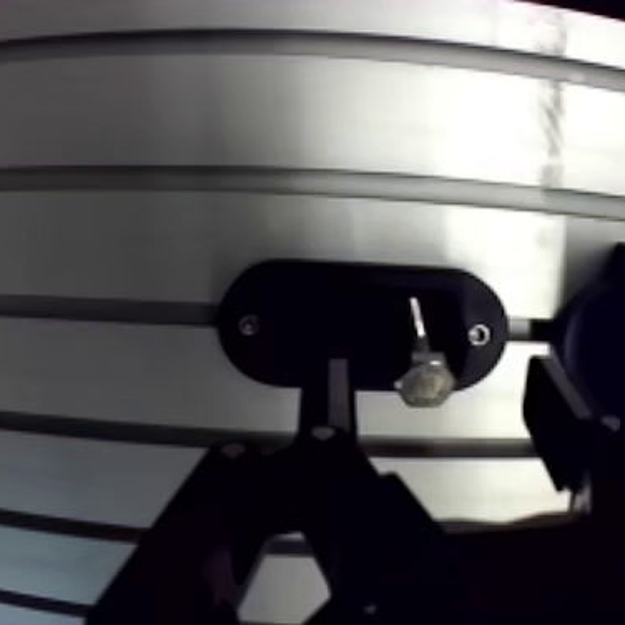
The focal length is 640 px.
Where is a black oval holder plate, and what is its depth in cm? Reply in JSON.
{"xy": [310, 311], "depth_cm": 21.9}
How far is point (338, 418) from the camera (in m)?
0.14
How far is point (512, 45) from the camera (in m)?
0.21
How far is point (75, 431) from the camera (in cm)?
24.7
